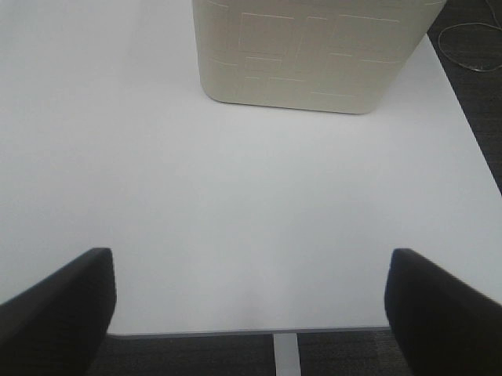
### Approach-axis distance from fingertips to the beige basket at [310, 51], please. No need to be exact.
28 centimetres

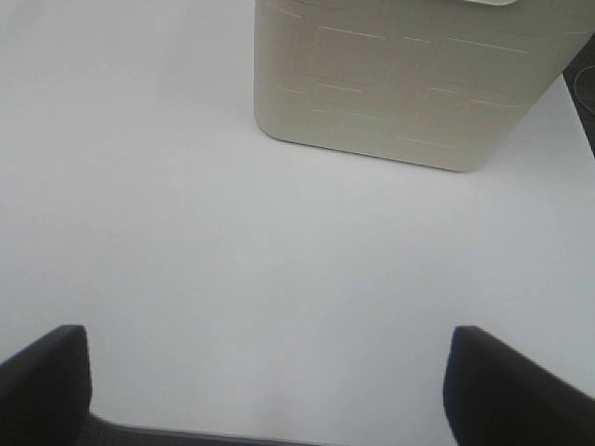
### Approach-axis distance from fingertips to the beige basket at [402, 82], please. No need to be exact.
27 centimetres

